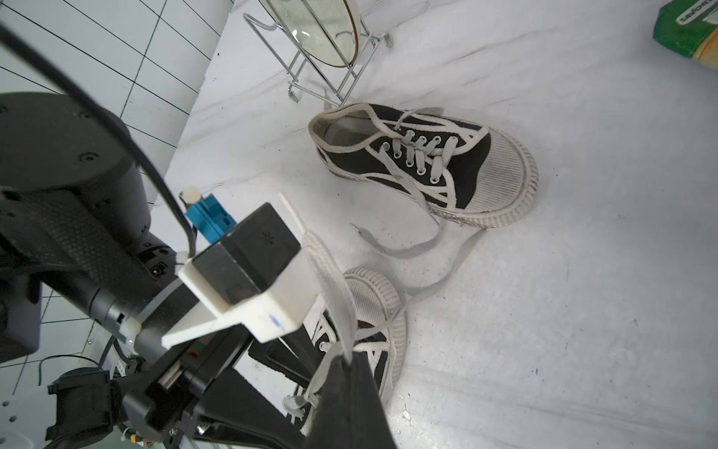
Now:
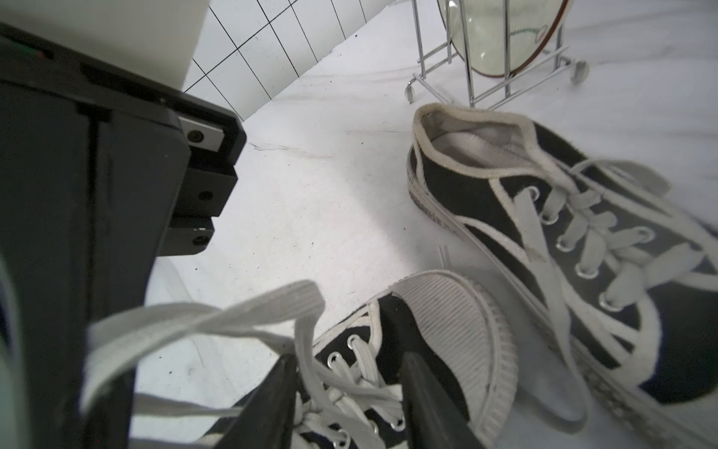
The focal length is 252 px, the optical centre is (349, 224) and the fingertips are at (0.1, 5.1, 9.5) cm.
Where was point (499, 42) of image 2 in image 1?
[331, 47]
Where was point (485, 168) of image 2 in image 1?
[360, 141]
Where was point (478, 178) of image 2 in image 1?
[359, 150]
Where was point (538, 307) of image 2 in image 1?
[413, 198]
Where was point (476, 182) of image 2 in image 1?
[360, 151]
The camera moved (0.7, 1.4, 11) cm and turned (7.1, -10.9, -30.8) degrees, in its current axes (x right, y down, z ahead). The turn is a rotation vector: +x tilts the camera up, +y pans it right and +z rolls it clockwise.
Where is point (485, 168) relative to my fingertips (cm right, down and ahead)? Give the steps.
In image 1: (360, 141)
Lens distortion: small, but non-square pixels can throw off triangulation
Depth: about 16.2 cm
Right of the camera: about 8.8 cm
Down from the camera: about -3.4 cm
From the fingertips = (right, down, depth) - fingertips = (8.8, -3.4, 16.2) - (0.1, 5.1, 9.5) = (8.7, -8.5, 6.7) cm
Between the fingers? no
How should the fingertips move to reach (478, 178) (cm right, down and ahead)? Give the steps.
In image 1: (359, 150)
Lens distortion: small, but non-square pixels can throw off triangulation
Depth: about 16.0 cm
Right of the camera: about 8.2 cm
Down from the camera: about -2.7 cm
From the fingertips = (right, down, depth) - fingertips = (8.2, -2.7, 16.0) - (0.1, 5.1, 9.5) = (8.1, -7.8, 6.5) cm
Between the fingers? no
